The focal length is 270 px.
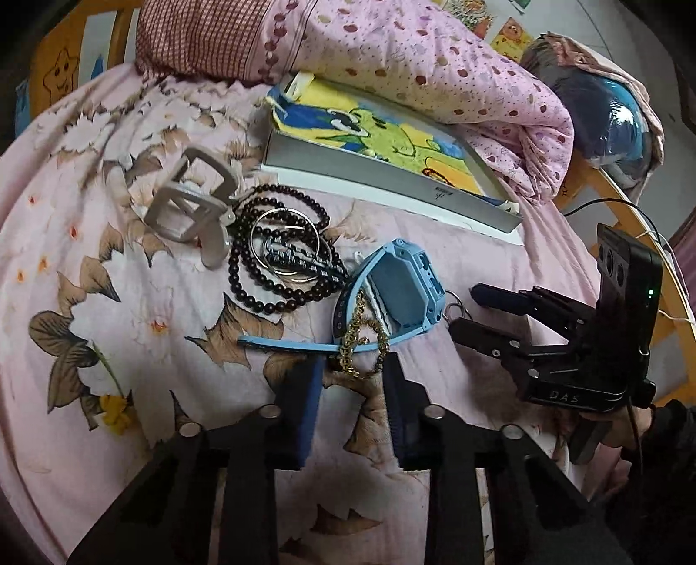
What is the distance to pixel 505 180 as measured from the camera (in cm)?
47.0

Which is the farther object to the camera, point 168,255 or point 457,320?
point 457,320

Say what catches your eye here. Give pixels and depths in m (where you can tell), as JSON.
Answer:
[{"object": "dark bead necklace", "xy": [260, 286]}, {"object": "gold chain", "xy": [360, 343]}, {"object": "blue watch", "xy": [400, 296], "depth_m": 0.149}]

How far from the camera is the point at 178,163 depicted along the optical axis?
3.95 inches

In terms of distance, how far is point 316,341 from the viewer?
0.14 metres

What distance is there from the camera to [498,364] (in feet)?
0.59

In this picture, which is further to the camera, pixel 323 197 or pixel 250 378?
pixel 323 197

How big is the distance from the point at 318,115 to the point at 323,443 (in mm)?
369

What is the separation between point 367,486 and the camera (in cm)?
9.8

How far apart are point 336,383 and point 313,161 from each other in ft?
0.60

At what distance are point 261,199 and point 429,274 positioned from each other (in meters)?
0.13

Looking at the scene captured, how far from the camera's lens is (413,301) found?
0.15m

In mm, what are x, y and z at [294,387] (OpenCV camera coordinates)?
(-20, 34, 91)

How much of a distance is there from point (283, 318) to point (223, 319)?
0.03m

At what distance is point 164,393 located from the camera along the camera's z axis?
90 mm

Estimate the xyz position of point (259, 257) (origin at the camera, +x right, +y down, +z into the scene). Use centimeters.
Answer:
(-5.4, -2.2, 15.3)

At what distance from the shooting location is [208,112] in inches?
9.01

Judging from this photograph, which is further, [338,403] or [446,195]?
[446,195]
